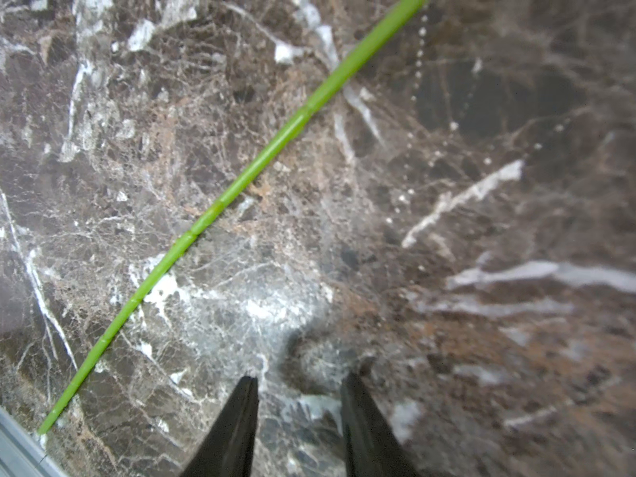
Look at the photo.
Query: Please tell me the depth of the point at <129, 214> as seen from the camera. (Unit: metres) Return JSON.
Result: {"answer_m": 0.131}
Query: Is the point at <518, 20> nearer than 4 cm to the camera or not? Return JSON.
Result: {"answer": false}
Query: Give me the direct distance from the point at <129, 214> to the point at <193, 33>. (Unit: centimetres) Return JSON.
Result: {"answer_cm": 8.6}
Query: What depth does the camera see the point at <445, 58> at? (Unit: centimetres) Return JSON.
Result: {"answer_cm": 8.4}
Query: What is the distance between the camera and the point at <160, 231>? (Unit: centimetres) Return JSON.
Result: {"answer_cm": 12.5}
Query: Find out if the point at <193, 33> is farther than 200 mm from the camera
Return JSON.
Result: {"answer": false}
